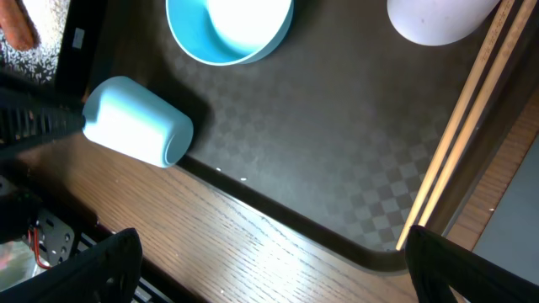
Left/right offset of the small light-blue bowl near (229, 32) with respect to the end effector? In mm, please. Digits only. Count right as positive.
-40
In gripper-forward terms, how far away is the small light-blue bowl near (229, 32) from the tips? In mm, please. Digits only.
230
